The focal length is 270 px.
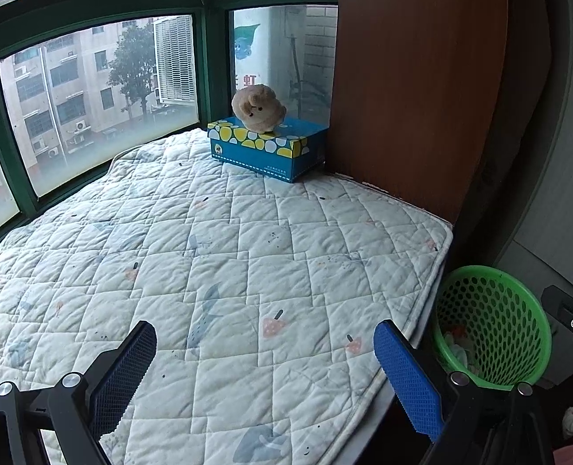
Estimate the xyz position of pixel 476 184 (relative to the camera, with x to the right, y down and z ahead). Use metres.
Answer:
(0.348, -0.090, 0.405)

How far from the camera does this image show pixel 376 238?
407mm

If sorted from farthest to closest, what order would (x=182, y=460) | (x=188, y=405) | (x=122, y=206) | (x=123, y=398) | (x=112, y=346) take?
1. (x=122, y=206)
2. (x=112, y=346)
3. (x=188, y=405)
4. (x=182, y=460)
5. (x=123, y=398)

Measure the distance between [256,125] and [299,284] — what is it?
0.30 meters

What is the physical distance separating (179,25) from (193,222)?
628 millimetres

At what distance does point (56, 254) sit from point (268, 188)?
0.41m

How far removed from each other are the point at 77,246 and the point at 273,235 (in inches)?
13.41

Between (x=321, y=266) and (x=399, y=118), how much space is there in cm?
30.2

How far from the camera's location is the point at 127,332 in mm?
263

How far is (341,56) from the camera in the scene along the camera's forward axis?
0.42 m

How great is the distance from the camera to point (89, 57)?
1.411 ft

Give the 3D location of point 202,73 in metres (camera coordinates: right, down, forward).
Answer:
(-0.246, -0.496, 0.712)

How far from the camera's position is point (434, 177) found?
0.44 m

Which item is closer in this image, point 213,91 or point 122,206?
point 122,206

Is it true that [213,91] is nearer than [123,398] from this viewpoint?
No

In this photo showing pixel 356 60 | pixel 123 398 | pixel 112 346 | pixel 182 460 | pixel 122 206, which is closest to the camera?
pixel 123 398

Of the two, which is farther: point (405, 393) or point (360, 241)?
point (360, 241)

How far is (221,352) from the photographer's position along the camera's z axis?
25.9cm

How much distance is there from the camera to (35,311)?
0.26m

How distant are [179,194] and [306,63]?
906mm

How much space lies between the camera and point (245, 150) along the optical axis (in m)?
0.54

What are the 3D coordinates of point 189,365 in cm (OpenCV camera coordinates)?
(-9.8, 13.6, 24.4)

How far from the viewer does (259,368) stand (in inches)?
9.79
